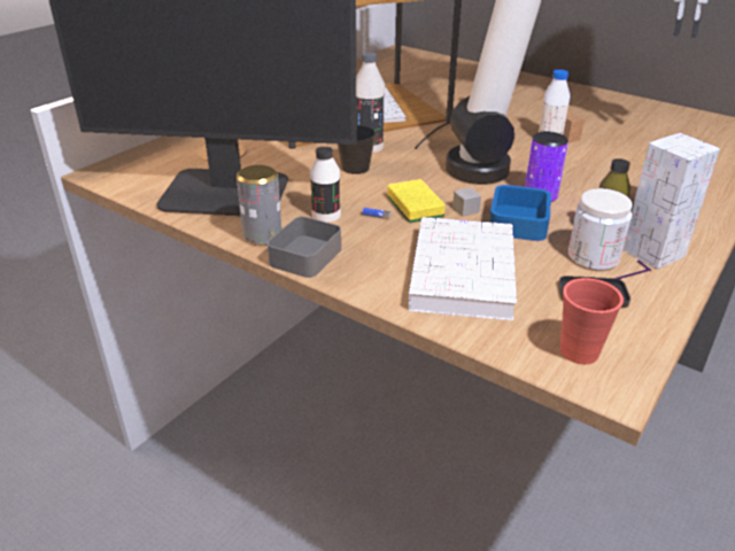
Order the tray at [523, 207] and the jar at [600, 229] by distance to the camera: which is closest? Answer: The jar
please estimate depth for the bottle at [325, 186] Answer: Approximately 118cm
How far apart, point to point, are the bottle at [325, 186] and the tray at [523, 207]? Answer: Approximately 38cm
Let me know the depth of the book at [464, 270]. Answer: Approximately 104cm
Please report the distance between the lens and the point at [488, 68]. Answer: Approximately 125cm
